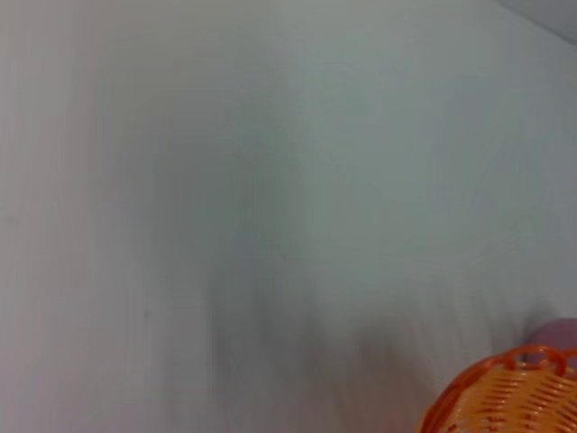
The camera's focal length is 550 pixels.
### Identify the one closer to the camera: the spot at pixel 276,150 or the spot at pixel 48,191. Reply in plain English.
In the comparison between the spot at pixel 276,150 and the spot at pixel 48,191, the closer to the camera is the spot at pixel 48,191.

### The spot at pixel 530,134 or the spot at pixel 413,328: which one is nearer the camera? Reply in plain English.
Between the spot at pixel 413,328 and the spot at pixel 530,134, the nearer to the camera turns out to be the spot at pixel 413,328.

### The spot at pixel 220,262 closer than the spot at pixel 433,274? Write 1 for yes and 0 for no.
1

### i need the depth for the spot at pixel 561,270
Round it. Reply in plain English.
The range from the camera to the spot at pixel 561,270 is 40 cm.

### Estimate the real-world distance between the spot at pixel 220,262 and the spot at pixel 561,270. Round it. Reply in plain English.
Going straight from the spot at pixel 220,262 to the spot at pixel 561,270 covers 29 cm.

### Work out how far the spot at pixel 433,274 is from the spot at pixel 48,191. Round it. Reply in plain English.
In the real scene, the spot at pixel 433,274 and the spot at pixel 48,191 are separated by 20 cm, point to point.

